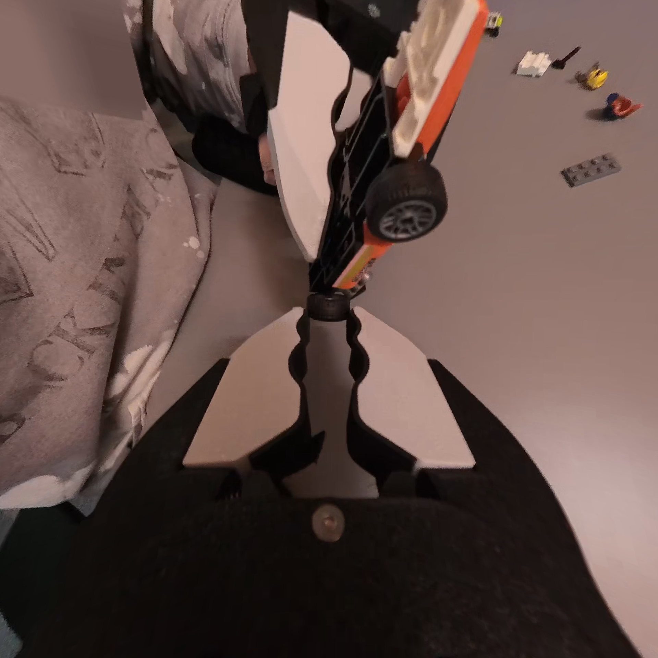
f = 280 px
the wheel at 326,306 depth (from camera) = 130 mm.
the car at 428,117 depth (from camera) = 64 mm.
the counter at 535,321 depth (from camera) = 185 mm.
